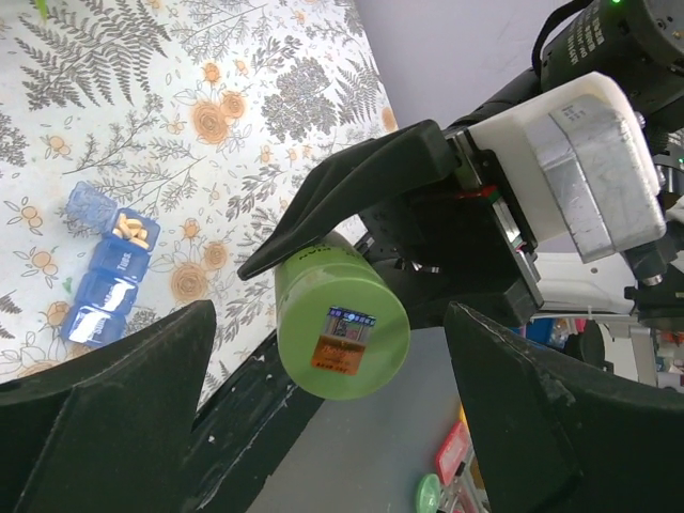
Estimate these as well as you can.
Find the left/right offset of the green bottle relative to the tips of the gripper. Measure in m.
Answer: right by 0.005 m
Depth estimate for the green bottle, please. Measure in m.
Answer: 0.151 m
